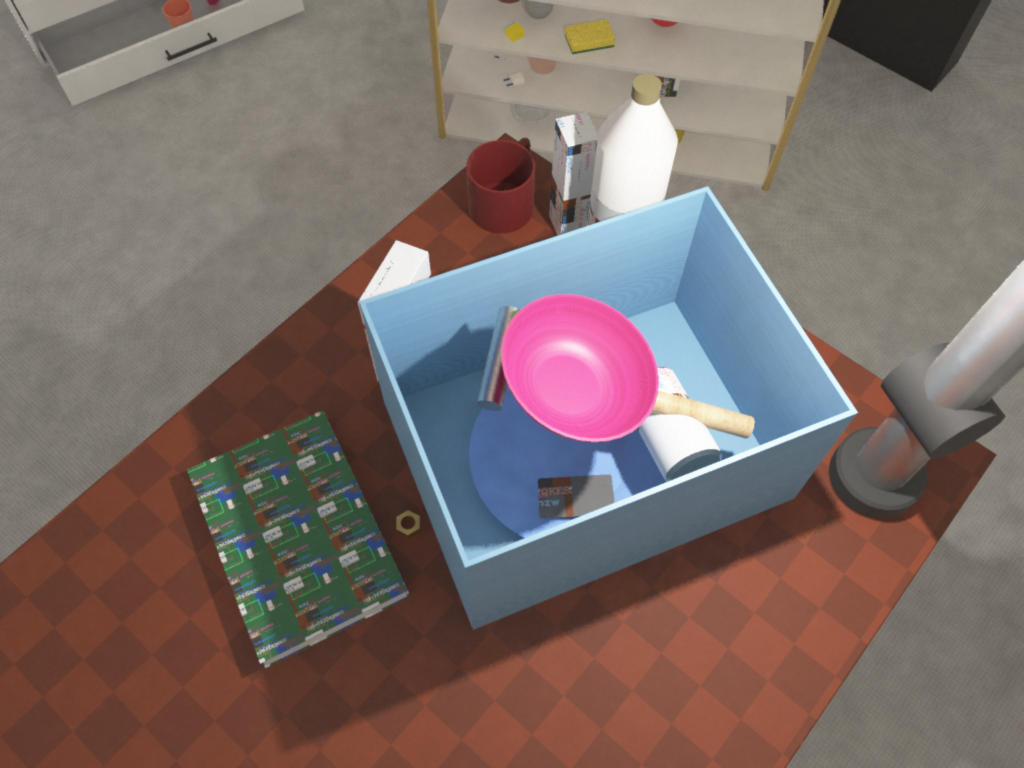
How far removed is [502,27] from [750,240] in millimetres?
780

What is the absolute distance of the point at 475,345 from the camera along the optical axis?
109.4 cm

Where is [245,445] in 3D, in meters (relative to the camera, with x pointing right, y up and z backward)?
(-0.310, -0.071, -1.075)

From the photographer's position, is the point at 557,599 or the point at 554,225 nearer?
the point at 557,599

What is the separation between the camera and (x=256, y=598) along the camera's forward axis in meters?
0.989

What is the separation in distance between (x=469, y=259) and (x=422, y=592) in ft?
1.486

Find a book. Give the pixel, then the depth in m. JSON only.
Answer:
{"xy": [296, 538], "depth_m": 1.021}

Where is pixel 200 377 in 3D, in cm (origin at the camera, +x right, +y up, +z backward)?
(-69.6, 1.5, -206.7)

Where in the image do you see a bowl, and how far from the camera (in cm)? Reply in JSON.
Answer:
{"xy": [579, 368], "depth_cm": 96.6}

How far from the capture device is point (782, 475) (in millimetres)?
966

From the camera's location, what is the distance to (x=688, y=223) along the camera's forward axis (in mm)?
1052

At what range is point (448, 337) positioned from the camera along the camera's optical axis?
1.055m

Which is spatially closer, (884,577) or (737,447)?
(884,577)

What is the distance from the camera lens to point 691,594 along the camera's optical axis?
3.342ft

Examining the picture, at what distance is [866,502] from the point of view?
3.403 ft

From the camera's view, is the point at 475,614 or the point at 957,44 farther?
the point at 957,44

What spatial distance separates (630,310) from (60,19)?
6.687 feet

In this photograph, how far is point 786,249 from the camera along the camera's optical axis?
7.371 feet

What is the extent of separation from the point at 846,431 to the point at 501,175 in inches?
22.34
